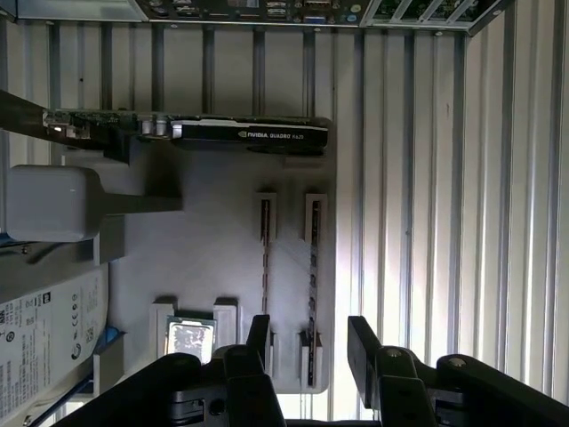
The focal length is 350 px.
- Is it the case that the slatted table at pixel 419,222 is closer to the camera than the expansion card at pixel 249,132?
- Nope
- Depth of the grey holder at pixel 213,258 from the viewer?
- 26.6cm
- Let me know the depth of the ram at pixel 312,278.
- 27.0cm
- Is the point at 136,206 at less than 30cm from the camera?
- Yep
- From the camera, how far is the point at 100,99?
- 26.8cm
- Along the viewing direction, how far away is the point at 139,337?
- 26.8cm
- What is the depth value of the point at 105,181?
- 26.2cm
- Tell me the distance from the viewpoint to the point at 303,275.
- 27.0cm
